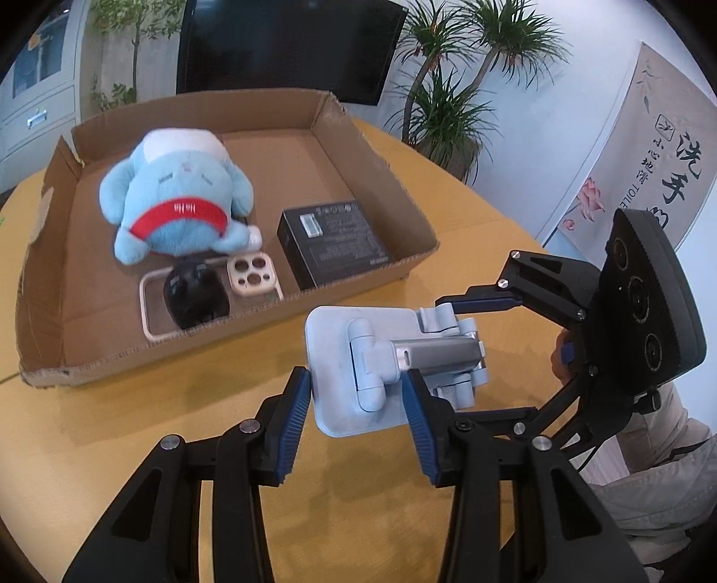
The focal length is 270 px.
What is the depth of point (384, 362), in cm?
12.6
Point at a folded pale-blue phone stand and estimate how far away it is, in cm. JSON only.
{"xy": [341, 341], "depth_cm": 13.3}
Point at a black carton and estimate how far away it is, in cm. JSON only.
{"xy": [332, 242], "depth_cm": 28.6}
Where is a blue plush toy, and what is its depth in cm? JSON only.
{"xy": [179, 197], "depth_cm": 19.2}
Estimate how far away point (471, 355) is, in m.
0.146
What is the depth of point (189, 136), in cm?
22.6
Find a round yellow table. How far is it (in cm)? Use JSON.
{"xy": [179, 404], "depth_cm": 19.5}
